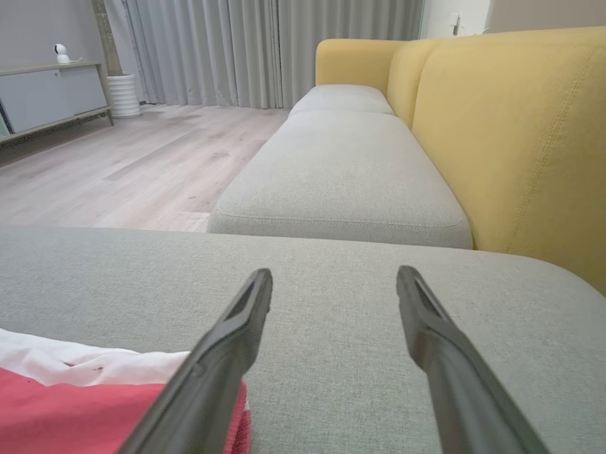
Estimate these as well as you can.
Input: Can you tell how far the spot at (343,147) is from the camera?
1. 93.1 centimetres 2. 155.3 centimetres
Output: 1.
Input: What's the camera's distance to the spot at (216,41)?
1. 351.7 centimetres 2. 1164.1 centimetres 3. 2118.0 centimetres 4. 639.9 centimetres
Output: 1.
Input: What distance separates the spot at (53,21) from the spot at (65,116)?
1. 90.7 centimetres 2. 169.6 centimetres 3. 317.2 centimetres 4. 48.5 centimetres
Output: 1.
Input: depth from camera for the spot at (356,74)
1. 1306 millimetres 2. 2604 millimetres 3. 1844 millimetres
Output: 2.
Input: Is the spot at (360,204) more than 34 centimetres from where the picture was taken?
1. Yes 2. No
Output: 1.
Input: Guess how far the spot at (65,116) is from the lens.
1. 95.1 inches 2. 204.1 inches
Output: 1.
